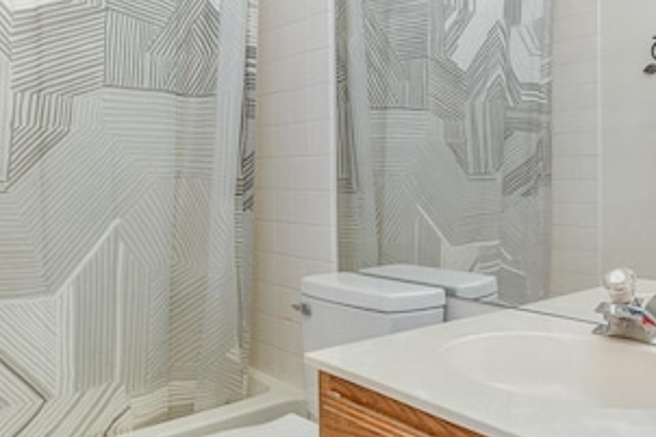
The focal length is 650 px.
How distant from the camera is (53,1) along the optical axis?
1644mm

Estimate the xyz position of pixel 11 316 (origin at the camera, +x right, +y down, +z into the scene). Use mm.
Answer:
(-756, 234, 1648)

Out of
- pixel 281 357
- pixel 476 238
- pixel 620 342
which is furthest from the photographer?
pixel 281 357

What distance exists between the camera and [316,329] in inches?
63.7

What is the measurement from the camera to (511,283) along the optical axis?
4.46ft

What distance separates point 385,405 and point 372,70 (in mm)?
1099

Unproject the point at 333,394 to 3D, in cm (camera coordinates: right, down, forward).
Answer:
(1, 26, 99)

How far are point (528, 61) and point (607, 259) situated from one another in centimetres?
43

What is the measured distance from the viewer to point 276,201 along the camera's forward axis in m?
2.13

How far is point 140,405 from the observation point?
1.84 meters

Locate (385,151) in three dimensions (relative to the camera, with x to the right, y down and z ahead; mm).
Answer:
(161, -183, 1736)

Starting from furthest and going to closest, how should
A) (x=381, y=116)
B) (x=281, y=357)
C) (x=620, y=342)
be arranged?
(x=281, y=357), (x=381, y=116), (x=620, y=342)

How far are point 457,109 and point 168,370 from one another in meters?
1.08

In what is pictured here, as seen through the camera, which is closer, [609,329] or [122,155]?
[609,329]

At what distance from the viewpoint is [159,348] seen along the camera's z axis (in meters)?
1.85

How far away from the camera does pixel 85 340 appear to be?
175cm

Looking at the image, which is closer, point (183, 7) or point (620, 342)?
point (620, 342)

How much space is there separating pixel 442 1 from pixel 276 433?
3.58ft

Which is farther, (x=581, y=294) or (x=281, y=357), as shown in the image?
(x=281, y=357)

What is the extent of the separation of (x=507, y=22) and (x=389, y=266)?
0.69 metres

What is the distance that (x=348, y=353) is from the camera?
102cm

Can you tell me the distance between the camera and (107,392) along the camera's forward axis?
1779 mm

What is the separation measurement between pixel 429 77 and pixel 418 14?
6.7 inches
